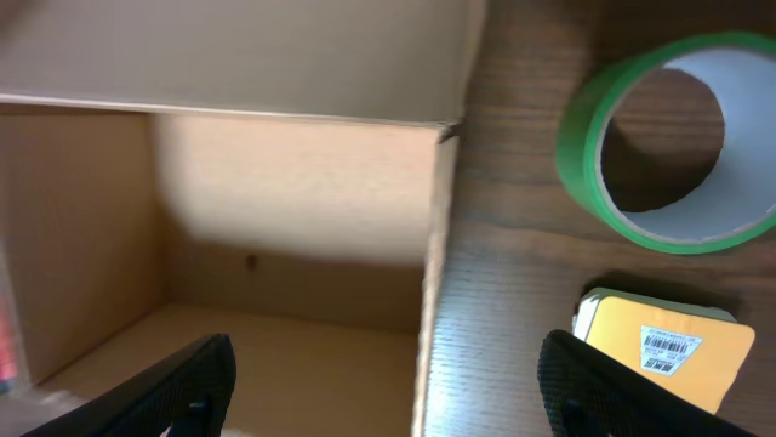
Keeping the gripper still, would the notepad need to go left to be in line with it? True or false? Answer: True.
Quick check: is the green roll to the right of the end effector? True or false? Answer: True.
i'm wondering: would 50 mm forward leave the fingertips short of the notepad? True or false? Answer: True.
Starting from the green roll, which way in the image do you go to reach the notepad: up or down? Answer: down
If the gripper were moved 60 mm forward, would its fingertips pass beyond the green roll? True or false? Answer: False.
